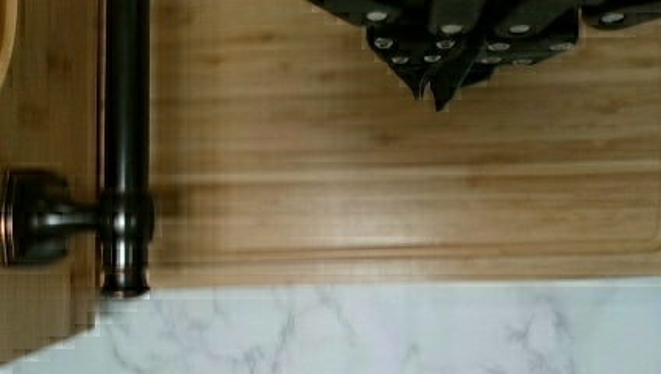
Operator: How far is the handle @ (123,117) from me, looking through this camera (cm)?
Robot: 25.9
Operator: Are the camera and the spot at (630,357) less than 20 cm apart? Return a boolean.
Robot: False
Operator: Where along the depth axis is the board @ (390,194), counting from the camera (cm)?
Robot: 32.0
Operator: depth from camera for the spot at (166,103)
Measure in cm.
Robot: 33.3
